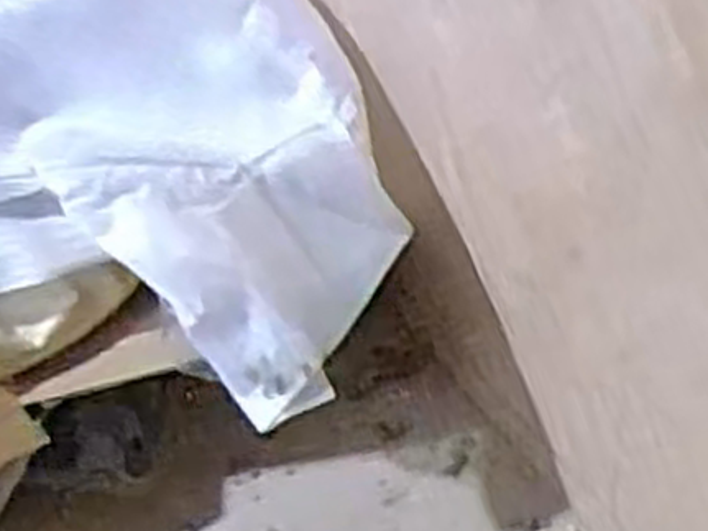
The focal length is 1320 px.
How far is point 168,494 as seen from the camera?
90.6cm

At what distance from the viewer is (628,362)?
31.80 inches

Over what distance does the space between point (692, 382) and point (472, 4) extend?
0.258m

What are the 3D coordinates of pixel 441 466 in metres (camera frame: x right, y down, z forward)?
(0.063, 0.144, 0.951)

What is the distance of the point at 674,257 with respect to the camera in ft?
2.398

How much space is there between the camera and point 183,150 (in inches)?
31.81

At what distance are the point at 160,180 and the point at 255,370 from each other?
129 millimetres

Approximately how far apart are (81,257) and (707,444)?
399 mm

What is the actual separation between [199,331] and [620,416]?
0.270 m

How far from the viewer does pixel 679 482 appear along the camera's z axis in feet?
2.677

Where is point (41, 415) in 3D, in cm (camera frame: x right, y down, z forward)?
(-20.3, 9.7, 86.2)

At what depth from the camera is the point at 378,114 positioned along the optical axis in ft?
2.828

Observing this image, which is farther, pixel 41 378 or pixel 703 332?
pixel 41 378

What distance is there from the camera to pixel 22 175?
2.696 ft

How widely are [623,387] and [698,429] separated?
56 mm

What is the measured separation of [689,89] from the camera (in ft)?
2.084

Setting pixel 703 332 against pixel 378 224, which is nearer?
pixel 703 332

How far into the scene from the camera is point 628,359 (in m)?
0.807

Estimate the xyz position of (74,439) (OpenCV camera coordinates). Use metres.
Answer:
(-0.184, 0.115, 0.874)

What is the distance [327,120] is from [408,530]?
290mm
